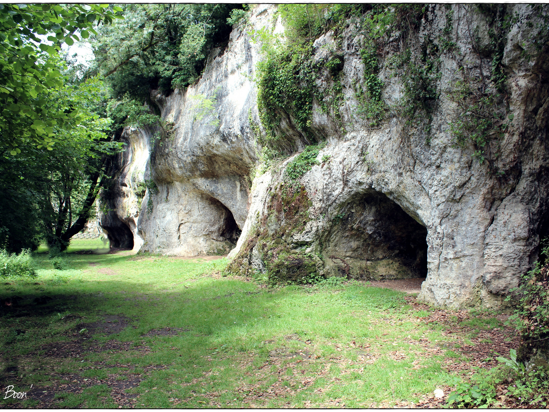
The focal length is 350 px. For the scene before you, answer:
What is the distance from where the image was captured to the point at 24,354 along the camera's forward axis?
20.9ft

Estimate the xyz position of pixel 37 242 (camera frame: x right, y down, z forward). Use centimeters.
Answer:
(-873, 133, 1309)

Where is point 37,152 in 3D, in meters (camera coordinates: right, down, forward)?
(-7.06, -1.61, 10.60)

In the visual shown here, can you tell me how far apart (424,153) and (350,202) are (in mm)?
3305

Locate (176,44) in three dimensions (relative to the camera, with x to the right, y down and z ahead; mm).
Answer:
(-5597, -9247, 20114)

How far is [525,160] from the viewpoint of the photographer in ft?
23.7

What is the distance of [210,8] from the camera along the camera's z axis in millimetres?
17871

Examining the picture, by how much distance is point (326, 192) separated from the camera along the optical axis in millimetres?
11460

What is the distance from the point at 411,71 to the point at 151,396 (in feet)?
27.9

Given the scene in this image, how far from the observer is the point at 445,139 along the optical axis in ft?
26.4

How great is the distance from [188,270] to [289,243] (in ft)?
19.9

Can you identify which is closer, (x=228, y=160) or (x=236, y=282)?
(x=236, y=282)

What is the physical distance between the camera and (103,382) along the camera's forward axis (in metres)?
5.32

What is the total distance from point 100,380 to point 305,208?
792 centimetres

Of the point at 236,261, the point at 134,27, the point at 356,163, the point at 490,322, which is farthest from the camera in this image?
the point at 134,27

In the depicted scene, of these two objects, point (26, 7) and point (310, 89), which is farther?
point (310, 89)

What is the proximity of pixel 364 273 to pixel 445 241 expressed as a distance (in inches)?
157

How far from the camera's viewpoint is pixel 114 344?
695 centimetres

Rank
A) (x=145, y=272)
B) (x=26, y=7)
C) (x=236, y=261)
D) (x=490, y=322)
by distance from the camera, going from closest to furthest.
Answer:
(x=26, y=7) → (x=490, y=322) → (x=236, y=261) → (x=145, y=272)

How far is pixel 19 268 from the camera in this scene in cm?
1372

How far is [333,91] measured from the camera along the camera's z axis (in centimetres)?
1122

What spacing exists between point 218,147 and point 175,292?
8.39 metres

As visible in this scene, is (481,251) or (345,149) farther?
(345,149)
